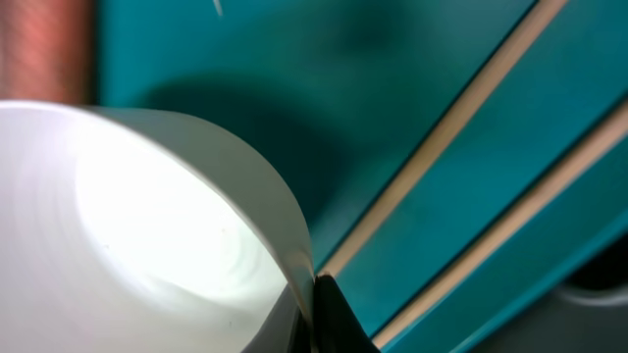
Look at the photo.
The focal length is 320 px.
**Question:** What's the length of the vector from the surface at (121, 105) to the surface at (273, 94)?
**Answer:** 7 cm.

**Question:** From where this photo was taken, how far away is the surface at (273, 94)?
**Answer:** 12 cm.

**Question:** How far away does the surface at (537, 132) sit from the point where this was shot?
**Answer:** 10 cm.

